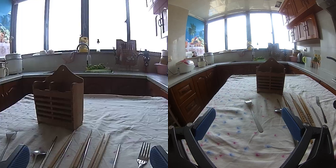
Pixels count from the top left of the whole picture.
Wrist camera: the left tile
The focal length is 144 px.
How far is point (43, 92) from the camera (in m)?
0.412
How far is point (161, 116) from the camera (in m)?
0.491
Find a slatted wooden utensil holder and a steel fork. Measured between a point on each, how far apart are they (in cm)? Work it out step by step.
Slatted wooden utensil holder: at (59, 102), depth: about 39.9 cm
Steel fork: at (5, 147), depth: about 31.1 cm
Gap in the image plane: about 17.2 cm
Depth gap = 39.9 - 31.1 = 8.8 cm
Distance = sqrt(gap in the image plane^2 + depth gap^2) = sqrt(17.2^2 + 8.8^2) = 19.3 cm
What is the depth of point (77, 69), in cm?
198.3
